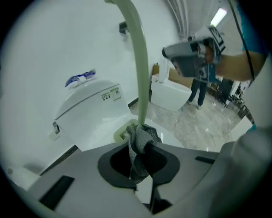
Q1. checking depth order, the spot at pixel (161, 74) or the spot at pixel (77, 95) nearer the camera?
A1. The spot at pixel (77, 95).

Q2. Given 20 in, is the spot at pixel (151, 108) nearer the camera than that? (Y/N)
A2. N.

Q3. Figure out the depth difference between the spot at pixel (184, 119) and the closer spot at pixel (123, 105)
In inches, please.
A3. 19.5 in.

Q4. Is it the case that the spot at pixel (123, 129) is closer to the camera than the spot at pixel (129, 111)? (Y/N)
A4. Y.

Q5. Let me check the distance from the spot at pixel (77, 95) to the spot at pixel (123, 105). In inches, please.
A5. 10.7 in.

